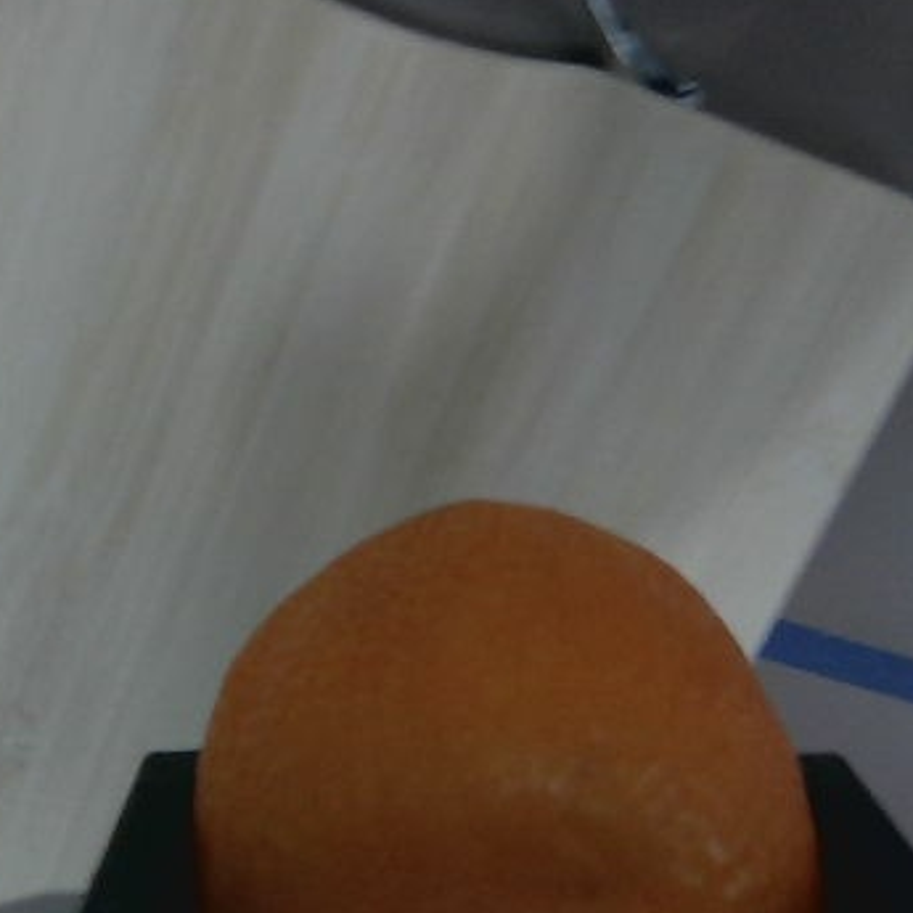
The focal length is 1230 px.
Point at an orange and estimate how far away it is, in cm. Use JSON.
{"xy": [498, 760], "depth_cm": 12.6}
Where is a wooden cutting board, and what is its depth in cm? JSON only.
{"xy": [27, 273], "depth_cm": 22.9}
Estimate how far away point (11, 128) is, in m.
0.221
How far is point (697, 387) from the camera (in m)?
0.249
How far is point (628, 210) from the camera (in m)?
0.238
